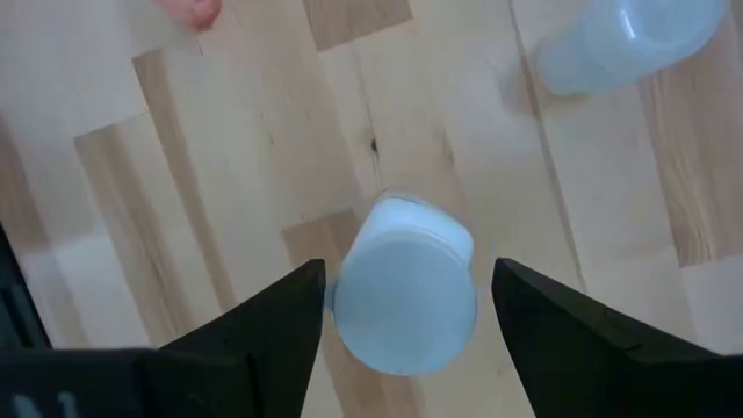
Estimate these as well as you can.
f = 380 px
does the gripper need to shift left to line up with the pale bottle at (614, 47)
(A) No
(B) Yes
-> (A)
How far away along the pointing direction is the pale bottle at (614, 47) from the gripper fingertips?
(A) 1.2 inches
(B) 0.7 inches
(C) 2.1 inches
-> (A)
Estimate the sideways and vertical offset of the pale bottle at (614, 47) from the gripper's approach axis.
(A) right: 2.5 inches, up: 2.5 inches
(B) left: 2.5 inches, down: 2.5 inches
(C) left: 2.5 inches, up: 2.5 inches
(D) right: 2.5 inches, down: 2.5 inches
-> (A)
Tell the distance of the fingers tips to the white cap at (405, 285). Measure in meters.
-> 0.011 meters
